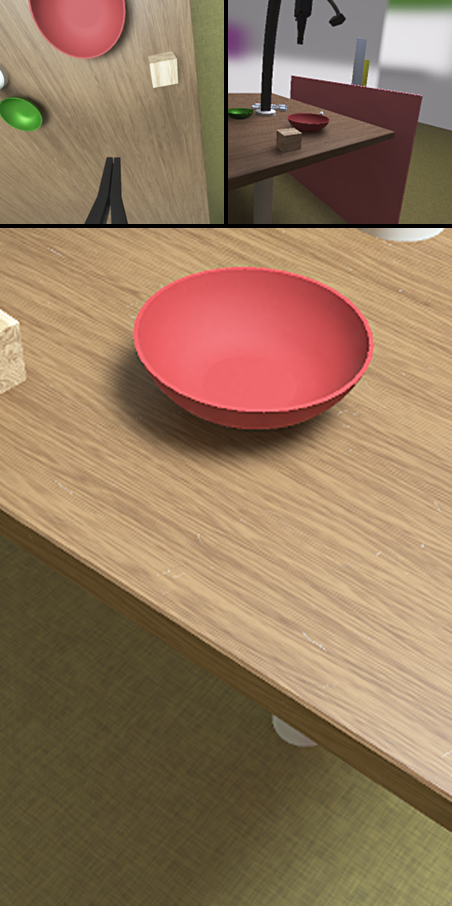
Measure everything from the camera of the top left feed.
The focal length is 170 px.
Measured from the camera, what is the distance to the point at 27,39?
37.9cm

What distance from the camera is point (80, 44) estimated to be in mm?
354

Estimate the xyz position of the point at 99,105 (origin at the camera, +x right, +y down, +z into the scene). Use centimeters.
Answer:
(-3.4, -1.8, 46.0)

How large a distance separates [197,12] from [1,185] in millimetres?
1339

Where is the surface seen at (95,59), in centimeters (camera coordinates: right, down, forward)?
(-3.6, -11.9, 38.8)

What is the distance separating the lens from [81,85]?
0.431 m

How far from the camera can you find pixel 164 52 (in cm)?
36.2

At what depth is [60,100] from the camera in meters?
0.465

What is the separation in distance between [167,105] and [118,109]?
132 mm

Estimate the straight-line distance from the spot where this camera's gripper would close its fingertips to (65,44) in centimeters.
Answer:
29.7

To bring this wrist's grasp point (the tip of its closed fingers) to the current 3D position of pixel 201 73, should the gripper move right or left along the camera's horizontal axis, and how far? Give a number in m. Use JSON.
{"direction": "right", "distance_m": 0.650}

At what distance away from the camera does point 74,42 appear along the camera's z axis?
35.3 centimetres

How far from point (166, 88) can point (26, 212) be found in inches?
36.00

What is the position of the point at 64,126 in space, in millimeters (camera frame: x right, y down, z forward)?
(-141, 43, 518)

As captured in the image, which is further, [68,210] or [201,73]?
[201,73]

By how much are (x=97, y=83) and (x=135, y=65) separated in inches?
4.01

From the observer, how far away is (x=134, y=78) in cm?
40.4

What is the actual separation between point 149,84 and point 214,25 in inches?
36.71

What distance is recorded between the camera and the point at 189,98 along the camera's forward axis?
421 millimetres

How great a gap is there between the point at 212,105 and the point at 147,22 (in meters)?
1.256

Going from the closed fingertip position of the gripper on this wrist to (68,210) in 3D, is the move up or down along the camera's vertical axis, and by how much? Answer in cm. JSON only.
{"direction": "down", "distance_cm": 43.1}

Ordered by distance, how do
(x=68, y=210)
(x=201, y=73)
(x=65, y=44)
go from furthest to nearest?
(x=201, y=73) > (x=68, y=210) > (x=65, y=44)

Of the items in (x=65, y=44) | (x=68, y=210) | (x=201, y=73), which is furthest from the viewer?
(x=201, y=73)

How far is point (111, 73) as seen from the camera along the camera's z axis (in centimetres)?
40.3
